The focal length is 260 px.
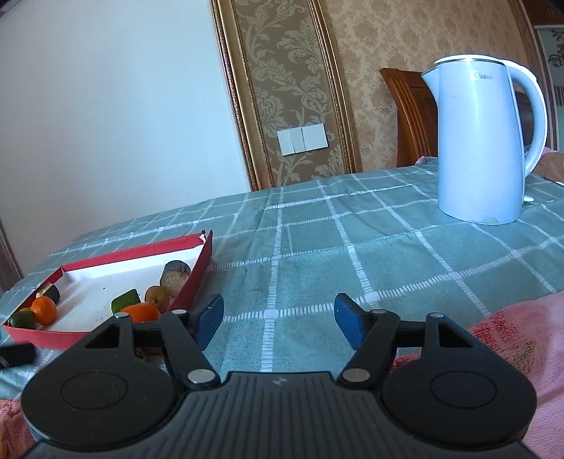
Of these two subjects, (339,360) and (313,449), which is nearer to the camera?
(313,449)

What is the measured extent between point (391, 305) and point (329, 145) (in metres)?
0.809

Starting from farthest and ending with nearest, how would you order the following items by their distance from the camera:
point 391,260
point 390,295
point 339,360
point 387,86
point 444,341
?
point 387,86, point 391,260, point 390,295, point 339,360, point 444,341

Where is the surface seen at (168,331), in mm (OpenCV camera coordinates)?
(-36, 31, 77)

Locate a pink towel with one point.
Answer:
(511,335)

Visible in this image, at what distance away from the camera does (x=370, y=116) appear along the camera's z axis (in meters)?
0.956

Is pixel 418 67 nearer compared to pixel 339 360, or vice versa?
pixel 339 360

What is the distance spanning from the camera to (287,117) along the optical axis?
0.840 m

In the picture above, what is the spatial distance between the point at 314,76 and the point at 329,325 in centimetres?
88.9

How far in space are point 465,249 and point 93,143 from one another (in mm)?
1114

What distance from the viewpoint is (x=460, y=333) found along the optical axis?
0.068 m

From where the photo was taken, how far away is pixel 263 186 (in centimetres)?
88.5

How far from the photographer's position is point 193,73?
789 mm

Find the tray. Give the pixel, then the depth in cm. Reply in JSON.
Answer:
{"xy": [197, 279], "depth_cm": 27.2}

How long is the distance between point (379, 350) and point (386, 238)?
263mm

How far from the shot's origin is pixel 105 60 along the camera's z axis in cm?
67.2

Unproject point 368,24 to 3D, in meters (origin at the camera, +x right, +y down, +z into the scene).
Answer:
(0.383, -0.908, 0.819)

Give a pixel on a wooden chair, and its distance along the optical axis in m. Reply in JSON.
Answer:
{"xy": [409, 113], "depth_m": 0.863}

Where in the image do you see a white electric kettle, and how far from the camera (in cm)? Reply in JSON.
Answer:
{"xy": [483, 141], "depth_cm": 24.5}

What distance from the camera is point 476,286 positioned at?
185mm

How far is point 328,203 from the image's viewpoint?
465 mm
